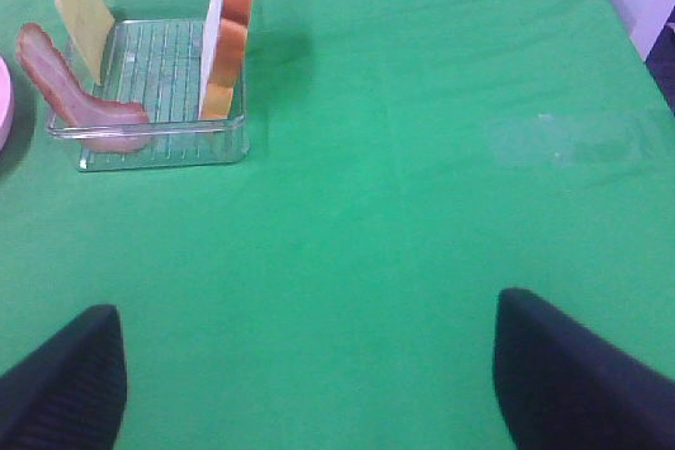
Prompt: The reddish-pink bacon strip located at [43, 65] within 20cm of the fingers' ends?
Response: no

